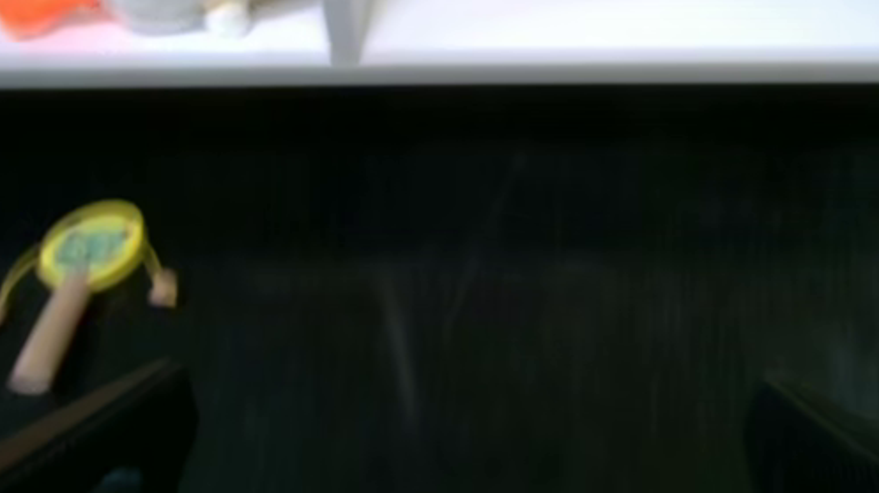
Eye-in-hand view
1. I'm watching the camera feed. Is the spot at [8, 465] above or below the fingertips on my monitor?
The spot at [8, 465] appears below the fingertips in the image.
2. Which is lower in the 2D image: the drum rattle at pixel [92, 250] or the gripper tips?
In the 2D image, the gripper tips appear lower than the drum rattle at pixel [92, 250].
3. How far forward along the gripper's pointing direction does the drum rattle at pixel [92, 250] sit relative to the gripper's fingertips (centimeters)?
16.5 centimeters in the pointing direction.
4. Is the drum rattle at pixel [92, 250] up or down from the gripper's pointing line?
You'd move down.
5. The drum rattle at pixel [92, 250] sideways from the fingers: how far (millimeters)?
It's 193 millimeters left.
